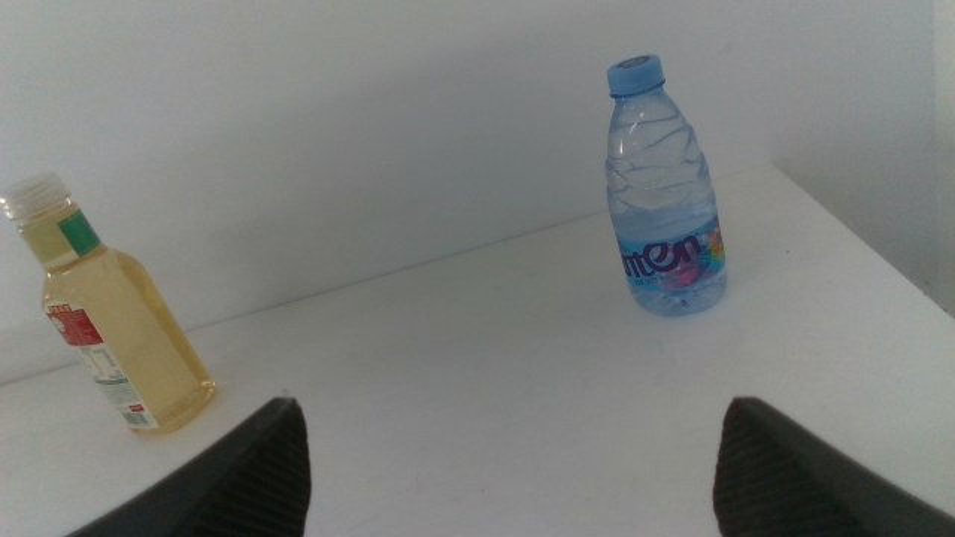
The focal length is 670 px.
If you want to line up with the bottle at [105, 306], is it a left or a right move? Going by the photo, left.
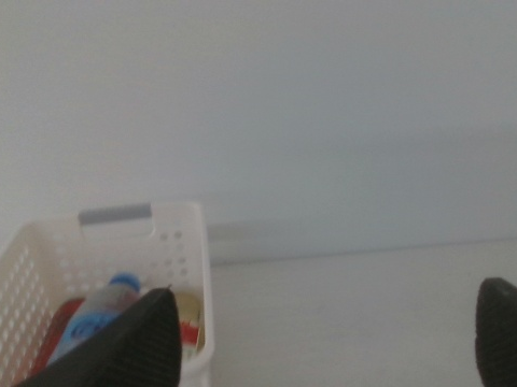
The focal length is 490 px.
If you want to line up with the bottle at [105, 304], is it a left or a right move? Going by the photo, left.
